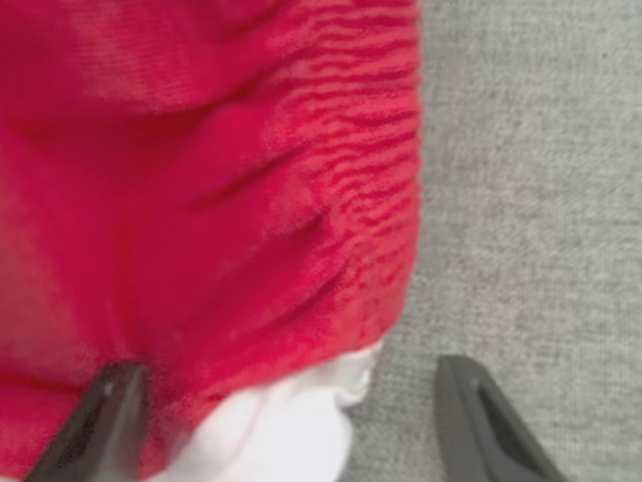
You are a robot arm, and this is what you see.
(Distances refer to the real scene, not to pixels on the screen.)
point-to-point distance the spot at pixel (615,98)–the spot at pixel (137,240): 0.090 m
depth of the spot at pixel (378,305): 0.091 m
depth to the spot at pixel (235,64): 0.091 m
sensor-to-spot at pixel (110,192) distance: 0.091 m
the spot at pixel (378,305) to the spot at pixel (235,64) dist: 0.035 m
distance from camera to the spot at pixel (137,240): 0.091 m
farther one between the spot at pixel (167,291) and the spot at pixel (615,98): the spot at pixel (615,98)
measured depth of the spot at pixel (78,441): 0.084 m
